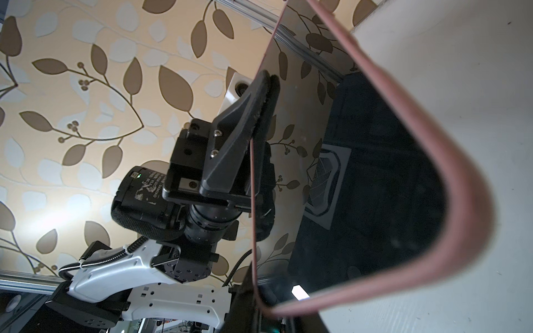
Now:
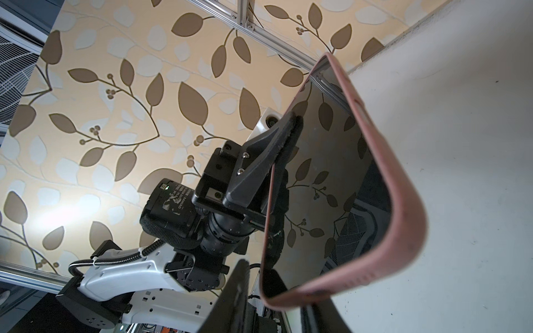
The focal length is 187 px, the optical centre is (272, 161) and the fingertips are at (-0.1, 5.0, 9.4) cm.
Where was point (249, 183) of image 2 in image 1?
[226, 165]
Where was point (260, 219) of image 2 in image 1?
[246, 201]
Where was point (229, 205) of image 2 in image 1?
[208, 193]
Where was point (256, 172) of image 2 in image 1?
[232, 151]
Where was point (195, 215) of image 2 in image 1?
[173, 204]
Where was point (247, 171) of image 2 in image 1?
[221, 151]
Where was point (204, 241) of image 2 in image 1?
[187, 229]
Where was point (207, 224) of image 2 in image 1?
[188, 213]
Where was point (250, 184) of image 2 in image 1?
[228, 166]
